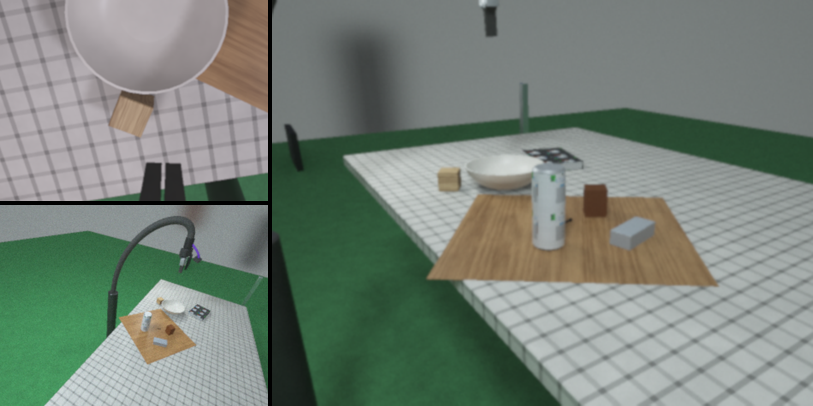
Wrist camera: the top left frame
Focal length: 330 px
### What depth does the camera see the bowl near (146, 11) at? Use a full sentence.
The distance from the camera to the bowl near (146, 11) is 16.4 inches.

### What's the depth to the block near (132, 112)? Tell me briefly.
The block near (132, 112) is at a depth of 16.8 inches.

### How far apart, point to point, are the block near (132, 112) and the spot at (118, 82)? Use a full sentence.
The spot at (118, 82) lies at a distance from the block near (132, 112) of about 1.7 inches.

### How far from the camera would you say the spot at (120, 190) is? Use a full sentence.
The estimated depth of the spot at (120, 190) from the camera is 20.6 inches.

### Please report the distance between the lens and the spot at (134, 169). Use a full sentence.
Seen from the camera, the spot at (134, 169) lies at a depth of 20.0 inches.

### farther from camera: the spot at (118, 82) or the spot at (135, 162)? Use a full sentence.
Between the spot at (118, 82) and the spot at (135, 162), the greater distance from the camera belongs to the spot at (135, 162).

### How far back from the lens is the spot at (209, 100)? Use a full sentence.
Along the camera's viewing axis, the spot at (209, 100) is 18.1 inches out.

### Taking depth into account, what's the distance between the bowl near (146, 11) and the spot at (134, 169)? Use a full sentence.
The vector from the bowl near (146, 11) to the spot at (134, 169) has a length of 9.2 inches.

